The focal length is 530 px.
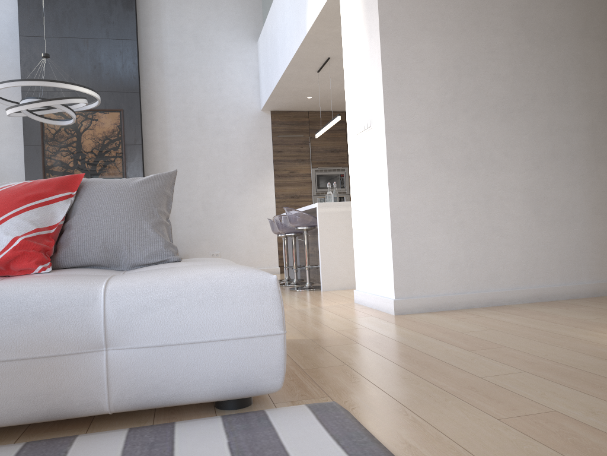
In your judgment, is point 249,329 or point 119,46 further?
point 119,46

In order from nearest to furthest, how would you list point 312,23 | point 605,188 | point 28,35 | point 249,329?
point 249,329
point 605,188
point 312,23
point 28,35

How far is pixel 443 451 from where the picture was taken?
47.8 inches

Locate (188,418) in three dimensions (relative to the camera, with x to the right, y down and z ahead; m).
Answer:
(-0.34, 0.56, 1.54)

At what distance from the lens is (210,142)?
25.7ft

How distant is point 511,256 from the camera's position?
351 cm

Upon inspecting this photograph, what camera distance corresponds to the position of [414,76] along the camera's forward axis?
3.39 metres

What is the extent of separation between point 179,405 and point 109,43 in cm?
679

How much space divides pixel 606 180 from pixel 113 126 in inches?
236

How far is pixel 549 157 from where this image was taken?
3605 millimetres

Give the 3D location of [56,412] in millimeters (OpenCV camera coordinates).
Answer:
(-664, 494, 1410)

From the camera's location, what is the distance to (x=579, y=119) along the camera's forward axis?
12.0 feet

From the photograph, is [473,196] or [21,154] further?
[21,154]

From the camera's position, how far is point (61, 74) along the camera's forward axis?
7.10 m

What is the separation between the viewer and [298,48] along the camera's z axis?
5.51m

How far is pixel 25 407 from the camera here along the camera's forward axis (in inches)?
54.6

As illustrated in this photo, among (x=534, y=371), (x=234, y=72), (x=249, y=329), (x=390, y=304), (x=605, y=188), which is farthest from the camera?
(x=234, y=72)

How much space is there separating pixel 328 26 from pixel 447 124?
2.09 meters

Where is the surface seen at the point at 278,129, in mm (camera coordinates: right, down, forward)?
(-379, -1519, 8092)

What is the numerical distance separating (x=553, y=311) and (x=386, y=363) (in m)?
1.55

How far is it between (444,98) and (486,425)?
8.27ft

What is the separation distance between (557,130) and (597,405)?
2625 millimetres

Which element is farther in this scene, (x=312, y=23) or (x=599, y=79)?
(x=312, y=23)
